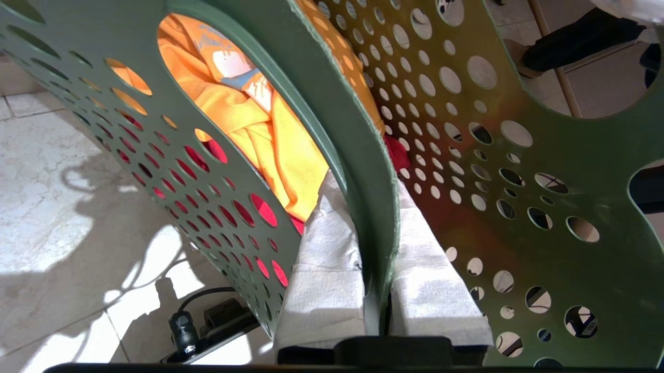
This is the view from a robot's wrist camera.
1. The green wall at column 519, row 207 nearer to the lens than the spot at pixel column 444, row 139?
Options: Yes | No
Yes
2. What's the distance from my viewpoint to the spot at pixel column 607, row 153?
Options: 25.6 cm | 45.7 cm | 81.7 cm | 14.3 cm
14.3 cm
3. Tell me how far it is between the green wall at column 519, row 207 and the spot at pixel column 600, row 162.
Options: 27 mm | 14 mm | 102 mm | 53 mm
53 mm
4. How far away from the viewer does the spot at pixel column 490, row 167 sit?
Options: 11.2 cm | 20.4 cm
20.4 cm
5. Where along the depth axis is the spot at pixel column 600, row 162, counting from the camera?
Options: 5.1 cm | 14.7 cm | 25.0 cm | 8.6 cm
14.7 cm
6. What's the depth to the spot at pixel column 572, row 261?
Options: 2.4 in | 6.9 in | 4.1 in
6.9 in
